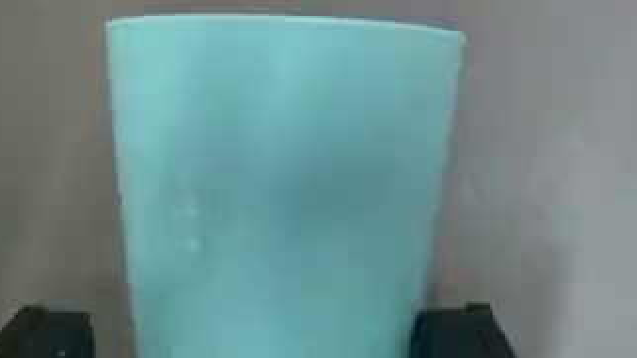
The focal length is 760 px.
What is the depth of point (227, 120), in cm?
13.3
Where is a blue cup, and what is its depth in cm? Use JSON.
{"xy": [282, 142], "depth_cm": 13.2}
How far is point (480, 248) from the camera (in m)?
0.192
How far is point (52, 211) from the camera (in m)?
0.203
